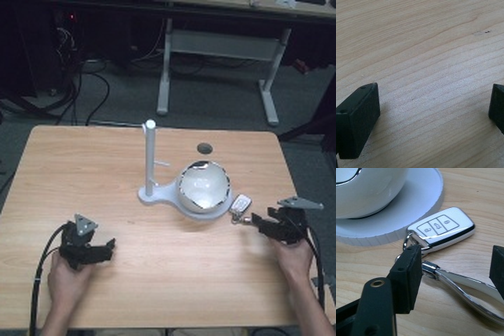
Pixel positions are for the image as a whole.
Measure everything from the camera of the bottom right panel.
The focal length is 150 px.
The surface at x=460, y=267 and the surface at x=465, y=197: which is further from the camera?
the surface at x=465, y=197
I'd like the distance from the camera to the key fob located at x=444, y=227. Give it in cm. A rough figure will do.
about 15 centimeters
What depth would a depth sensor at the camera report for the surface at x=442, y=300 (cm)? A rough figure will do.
about 13 centimeters
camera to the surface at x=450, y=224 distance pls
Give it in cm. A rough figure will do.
about 15 centimeters
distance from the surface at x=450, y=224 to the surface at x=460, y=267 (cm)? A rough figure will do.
about 4 centimeters
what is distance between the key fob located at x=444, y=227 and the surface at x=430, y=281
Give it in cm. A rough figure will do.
about 6 centimeters
